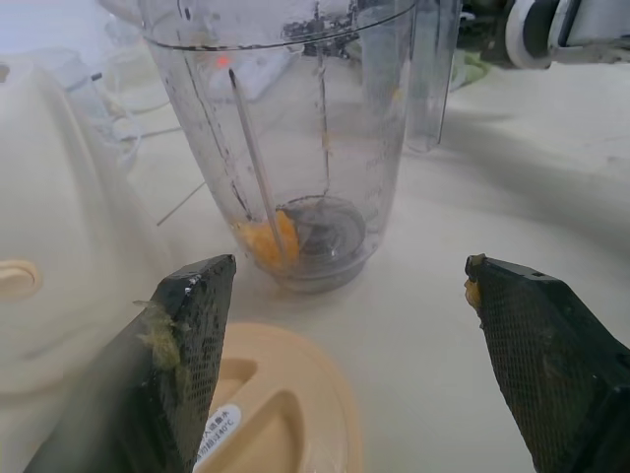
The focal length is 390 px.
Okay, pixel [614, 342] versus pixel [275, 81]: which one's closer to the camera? Pixel [614, 342]
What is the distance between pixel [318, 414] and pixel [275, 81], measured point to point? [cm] Around 14.3 centimetres
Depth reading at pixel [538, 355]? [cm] Around 6.9 centimetres
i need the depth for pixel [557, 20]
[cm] Around 25.2 centimetres
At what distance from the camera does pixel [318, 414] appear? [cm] Around 17.6 centimetres
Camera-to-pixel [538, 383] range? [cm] Around 6.9 centimetres
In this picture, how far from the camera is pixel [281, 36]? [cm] Around 13.1 centimetres
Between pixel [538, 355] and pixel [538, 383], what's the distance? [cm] Around 0.5 centimetres
